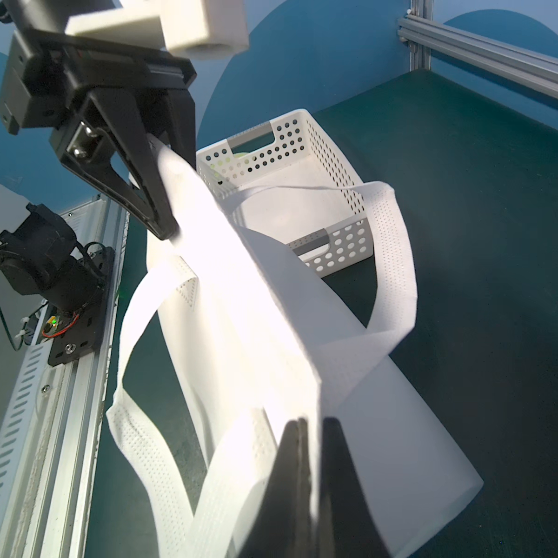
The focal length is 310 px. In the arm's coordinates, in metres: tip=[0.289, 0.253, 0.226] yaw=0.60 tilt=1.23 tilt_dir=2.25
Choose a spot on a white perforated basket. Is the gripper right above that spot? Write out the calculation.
White perforated basket: pixel (335, 242)
Spot straight below the gripper: (362, 531)
Error right in the image ≈ 0.003 m
Error up in the image ≈ 0.238 m
Image right, in the arm's axes = (cos(yaw), sin(yaw)) = (cos(0.60), sin(0.60)) = (0.825, 0.565)
Image up, in the arm's axes = (-sin(yaw), cos(yaw)) = (-0.565, 0.825)
Move = error right × image right + error up × image up = 0.003 × (0.825, 0.565) + 0.238 × (-0.565, 0.825) = (-0.132, 0.198) m
Goal = tip + move = (0.289, 0.253) + (-0.132, 0.198) = (0.157, 0.451) m
Distance to move = √((-0.132)² + 0.198²) = 0.238 m
Lined up (within 0.02 m)? 0.238 ≥ 0.02, so no
